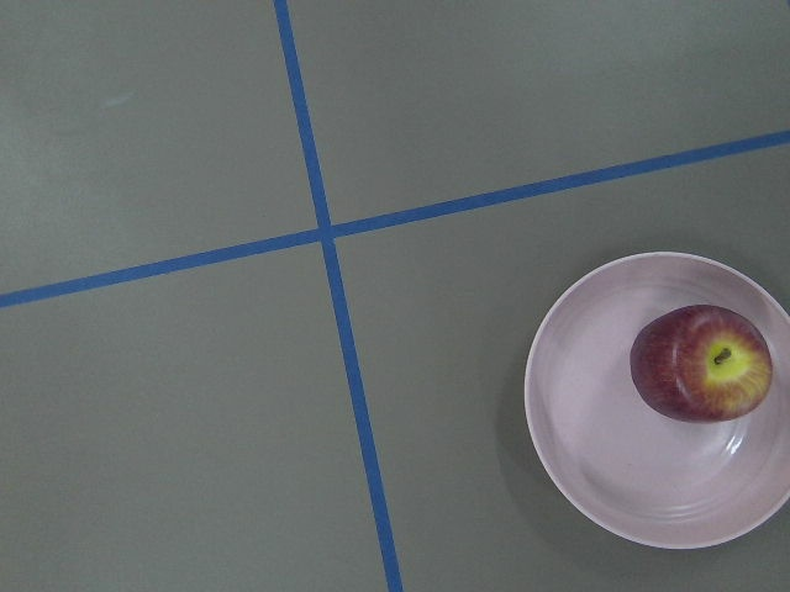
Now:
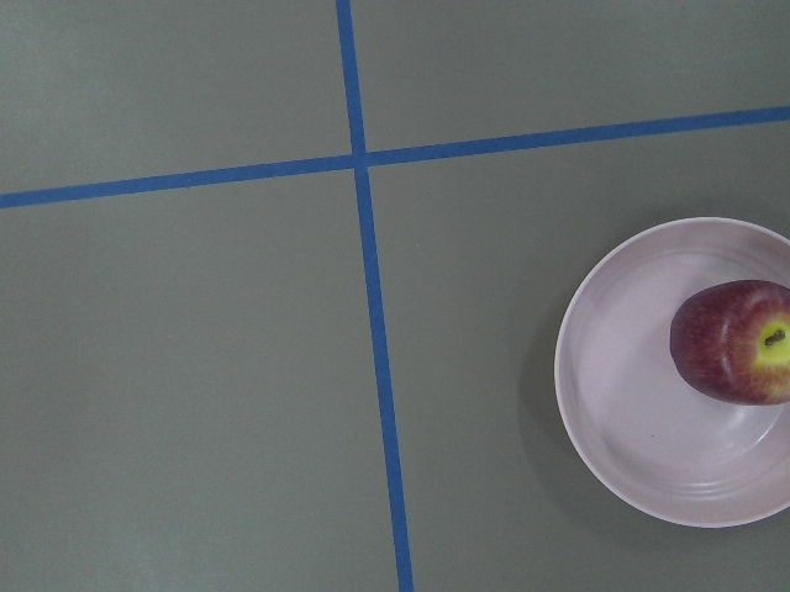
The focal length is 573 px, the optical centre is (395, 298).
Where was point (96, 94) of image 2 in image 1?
[79, 197]
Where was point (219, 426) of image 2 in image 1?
[211, 498]
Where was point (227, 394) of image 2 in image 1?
[217, 466]
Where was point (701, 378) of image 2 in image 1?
[662, 400]
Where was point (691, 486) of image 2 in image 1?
[674, 510]
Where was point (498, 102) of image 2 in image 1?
[446, 169]
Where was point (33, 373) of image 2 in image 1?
[29, 464]
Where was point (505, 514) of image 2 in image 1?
[498, 558]
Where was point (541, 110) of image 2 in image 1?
[486, 172]
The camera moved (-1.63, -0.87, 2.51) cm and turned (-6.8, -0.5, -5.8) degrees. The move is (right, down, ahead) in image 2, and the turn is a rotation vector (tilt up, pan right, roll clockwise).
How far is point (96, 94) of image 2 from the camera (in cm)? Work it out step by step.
Same point in image 1: (79, 197)
Lens distortion: small
Corrected for the turn = (79, 197) rotated by (6.8, 0.5, 5.8) degrees = (91, 93)
Shift in x = 91 - 96 = -5 px, too small to triangulate
Depth: about 41.2 cm
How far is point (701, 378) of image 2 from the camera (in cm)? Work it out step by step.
Same point in image 1: (662, 400)
Lens distortion: small
Corrected for the turn = (662, 400) rotated by (6.8, 0.5, 5.8) degrees = (655, 358)
Shift in x = 655 - 701 = -46 px
Pixels from centre = 655 - 395 = 260 px
Depth = (focal length * move right - pixels from centre * move ahead) / shift = (573 * (-1.63) - 260 * 2.51) / (-46) = (-933.99 - 652.6) / (-46) = -1586.59 / (-46) = 34.5 cm
